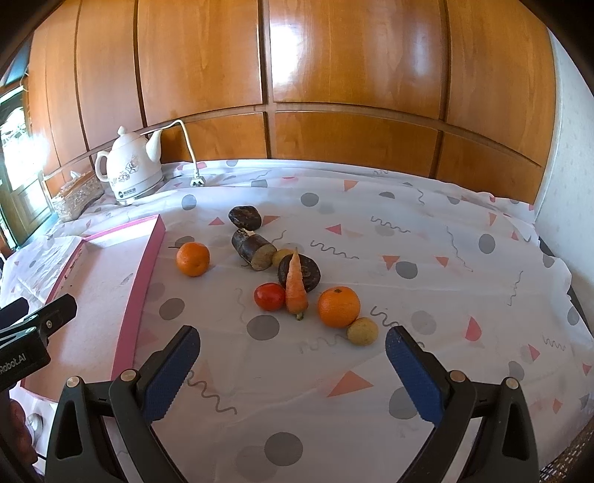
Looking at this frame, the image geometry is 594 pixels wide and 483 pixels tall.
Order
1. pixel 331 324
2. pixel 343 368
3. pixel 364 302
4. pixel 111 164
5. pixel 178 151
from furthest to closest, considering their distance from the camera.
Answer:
pixel 178 151, pixel 111 164, pixel 364 302, pixel 331 324, pixel 343 368

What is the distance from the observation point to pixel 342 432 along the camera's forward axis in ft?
0.416

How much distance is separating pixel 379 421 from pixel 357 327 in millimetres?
82

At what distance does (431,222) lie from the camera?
30.0cm

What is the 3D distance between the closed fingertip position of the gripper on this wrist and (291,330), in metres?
0.076

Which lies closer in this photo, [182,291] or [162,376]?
[162,376]

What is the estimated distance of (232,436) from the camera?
0.124 metres

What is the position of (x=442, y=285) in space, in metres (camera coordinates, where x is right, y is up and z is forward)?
(0.182, -0.032, 0.232)

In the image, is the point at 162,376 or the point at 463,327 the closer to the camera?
the point at 162,376

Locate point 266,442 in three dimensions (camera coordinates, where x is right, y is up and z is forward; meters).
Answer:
(-0.018, -0.130, 0.123)

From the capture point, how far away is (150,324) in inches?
7.71

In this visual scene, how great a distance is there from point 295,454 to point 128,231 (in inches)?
14.92

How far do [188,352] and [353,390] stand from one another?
0.420 feet

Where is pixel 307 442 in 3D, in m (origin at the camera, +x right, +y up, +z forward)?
(0.011, -0.129, 0.122)

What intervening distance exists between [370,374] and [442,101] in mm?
509

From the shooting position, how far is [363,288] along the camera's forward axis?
238 millimetres

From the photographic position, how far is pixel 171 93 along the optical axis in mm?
397

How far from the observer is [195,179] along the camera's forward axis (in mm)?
423

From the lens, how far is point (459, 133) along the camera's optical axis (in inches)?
13.44

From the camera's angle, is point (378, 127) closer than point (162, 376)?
No

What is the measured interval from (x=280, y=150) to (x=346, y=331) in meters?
0.422

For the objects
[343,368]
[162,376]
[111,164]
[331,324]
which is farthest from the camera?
[111,164]

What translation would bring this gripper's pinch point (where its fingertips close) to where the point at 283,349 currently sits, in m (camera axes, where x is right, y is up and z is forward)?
(-0.008, -0.040, 0.056)

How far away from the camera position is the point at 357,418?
134 millimetres

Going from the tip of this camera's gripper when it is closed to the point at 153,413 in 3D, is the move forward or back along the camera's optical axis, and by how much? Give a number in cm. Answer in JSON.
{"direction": "back", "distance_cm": 7.5}

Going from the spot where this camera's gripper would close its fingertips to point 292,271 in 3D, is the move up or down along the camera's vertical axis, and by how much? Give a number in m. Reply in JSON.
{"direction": "up", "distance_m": 0.025}

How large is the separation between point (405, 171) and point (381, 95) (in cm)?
17.7
